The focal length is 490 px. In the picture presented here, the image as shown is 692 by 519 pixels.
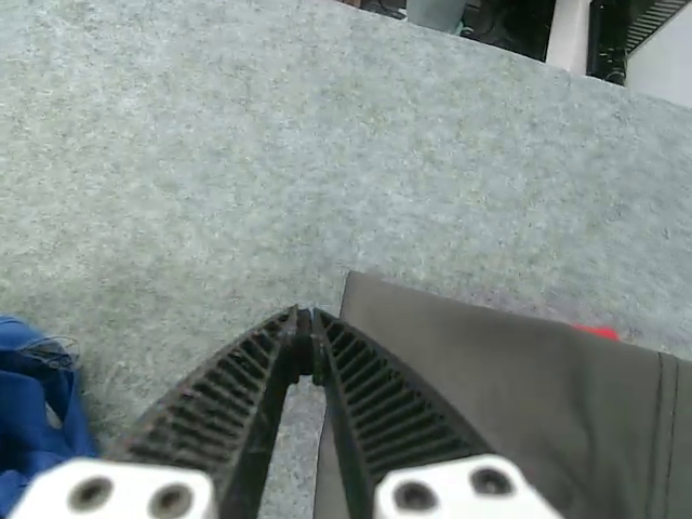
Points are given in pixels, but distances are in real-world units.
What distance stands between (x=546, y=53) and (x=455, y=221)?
91.7cm

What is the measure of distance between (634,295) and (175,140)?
29.8 cm

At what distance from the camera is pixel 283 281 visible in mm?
287

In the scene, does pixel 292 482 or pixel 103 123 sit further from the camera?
pixel 103 123

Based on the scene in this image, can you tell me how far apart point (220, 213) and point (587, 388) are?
8.85 inches

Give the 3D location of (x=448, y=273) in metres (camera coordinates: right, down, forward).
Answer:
(0.065, 0.012, 0.298)

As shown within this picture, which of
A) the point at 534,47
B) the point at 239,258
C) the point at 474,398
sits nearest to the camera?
the point at 474,398

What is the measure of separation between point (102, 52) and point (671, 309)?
1.280 feet

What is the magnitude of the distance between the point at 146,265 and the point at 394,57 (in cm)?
20.6

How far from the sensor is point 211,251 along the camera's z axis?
0.943 feet

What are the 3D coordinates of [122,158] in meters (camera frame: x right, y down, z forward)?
(-0.130, -0.057, 0.296)

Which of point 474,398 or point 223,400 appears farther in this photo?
point 474,398

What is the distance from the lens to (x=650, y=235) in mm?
316

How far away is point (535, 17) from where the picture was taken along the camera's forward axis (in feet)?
3.494

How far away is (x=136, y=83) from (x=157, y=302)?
5.44 inches

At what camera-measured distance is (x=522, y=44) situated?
3.445 feet

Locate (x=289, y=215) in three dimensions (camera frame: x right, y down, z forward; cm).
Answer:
(-3.1, -2.3, 29.7)

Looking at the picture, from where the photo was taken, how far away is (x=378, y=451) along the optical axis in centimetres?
8.5

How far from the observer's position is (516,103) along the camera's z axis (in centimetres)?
32.8

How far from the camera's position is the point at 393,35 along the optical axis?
0.331 meters

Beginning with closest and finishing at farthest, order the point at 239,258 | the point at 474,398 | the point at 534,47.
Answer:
1. the point at 474,398
2. the point at 239,258
3. the point at 534,47

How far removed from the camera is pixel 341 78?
321 millimetres

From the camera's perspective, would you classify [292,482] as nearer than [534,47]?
Yes
